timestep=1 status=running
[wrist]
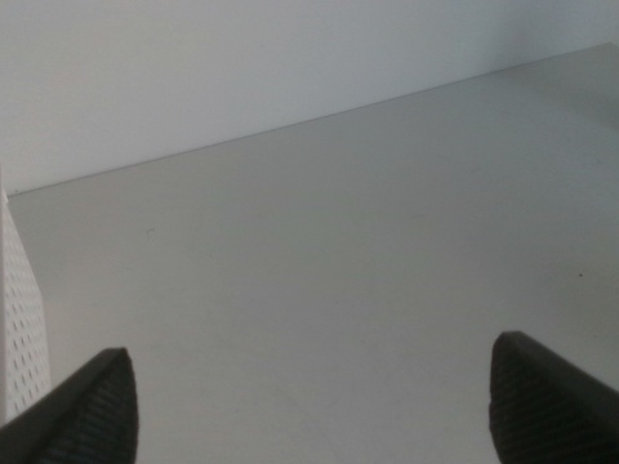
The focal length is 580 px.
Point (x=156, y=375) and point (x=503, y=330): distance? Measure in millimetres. Approx. 277 mm.
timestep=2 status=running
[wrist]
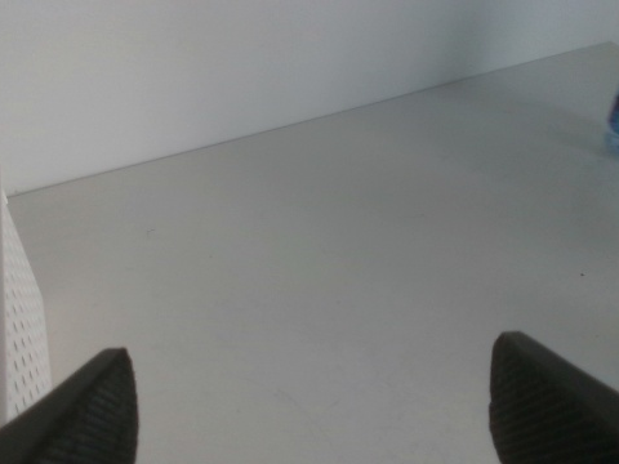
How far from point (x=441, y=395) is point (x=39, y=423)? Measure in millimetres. Approx. 385 mm.
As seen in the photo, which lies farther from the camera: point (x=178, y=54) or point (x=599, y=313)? Point (x=178, y=54).
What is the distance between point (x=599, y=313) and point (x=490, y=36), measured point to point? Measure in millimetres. Approx. 414 mm.
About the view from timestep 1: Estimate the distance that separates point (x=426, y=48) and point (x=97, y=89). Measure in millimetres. Approx. 388 mm.
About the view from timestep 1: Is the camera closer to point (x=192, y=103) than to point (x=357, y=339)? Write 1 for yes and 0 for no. 0
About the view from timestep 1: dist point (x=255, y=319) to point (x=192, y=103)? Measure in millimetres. Approx. 272 mm.
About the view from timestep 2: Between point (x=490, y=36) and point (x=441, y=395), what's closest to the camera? Point (x=441, y=395).
